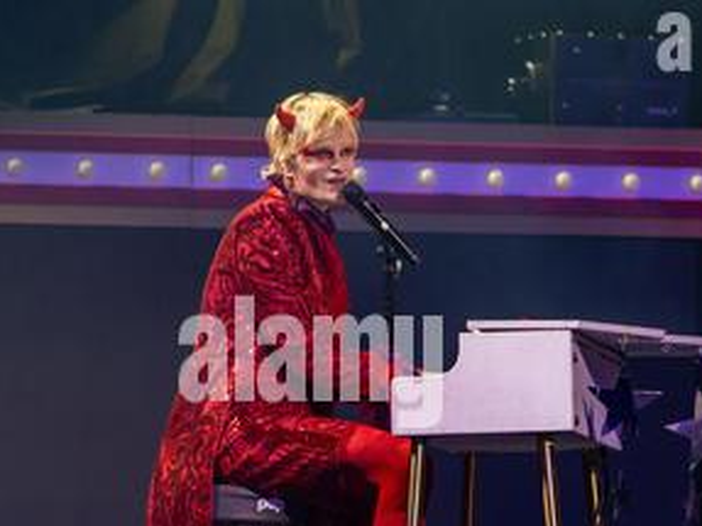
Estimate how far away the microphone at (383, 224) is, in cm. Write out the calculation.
Edge pixels: (346, 184), (415, 265)
Real size across the line of sight: about 28.0 cm
Apparent size = sqrt((415 - 346)^2 + (265 - 184)^2) = 106 px
Focal length: about 4610 px
Depth = focal length * real size / apparent size = 4610 * 28.0 / 106 = 1217.7 cm
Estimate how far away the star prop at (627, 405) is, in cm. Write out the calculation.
Edge pixels: (592, 392), (663, 392)
Real size across the line of sight: about 19.0 cm
Apparent size = 663 - 592 = 71 px
Depth = focal length * real size / apparent size = 4610 * 19.0 / 71 = 1233.7 cm
